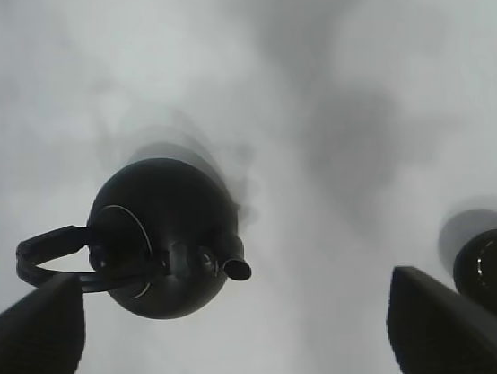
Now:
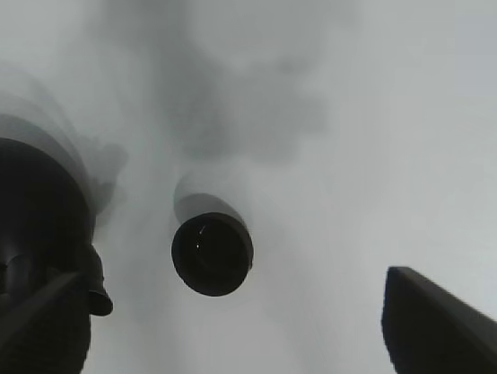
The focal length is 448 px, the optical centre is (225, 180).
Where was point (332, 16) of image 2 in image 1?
out of view
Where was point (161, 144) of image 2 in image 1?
[281, 138]
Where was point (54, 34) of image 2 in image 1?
[186, 68]
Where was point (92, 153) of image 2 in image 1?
[227, 159]
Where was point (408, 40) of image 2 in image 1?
out of view
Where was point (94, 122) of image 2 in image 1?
[225, 132]
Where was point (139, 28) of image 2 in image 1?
[249, 43]
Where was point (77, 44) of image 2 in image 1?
[204, 71]
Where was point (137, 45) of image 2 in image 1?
[250, 58]
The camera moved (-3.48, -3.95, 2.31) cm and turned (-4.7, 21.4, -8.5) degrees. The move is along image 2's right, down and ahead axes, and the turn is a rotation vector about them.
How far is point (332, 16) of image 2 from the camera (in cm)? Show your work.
Match in image 1: out of view, so can't triangulate
Depth by eye ≈ 28.6 cm
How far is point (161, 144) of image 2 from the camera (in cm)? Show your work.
Match in image 1: (281, 138)
Lens distortion: small
Without the rotation = (281, 138) rotated by (4.7, -21.4, 8.5) degrees = (120, 95)
Disparity in y = 95 - 144 = -49 px
Pixels from centre = 95 - 180 = -85 px
Depth = (focal length · move down - pixels from centre · move ahead) / disparity = (448 · (-3.95) - (-85) · 2.31) / (-49) = (-1769.6 - (-196.35)) / (-49) = -1573.25 / (-49) = 32.1 cm
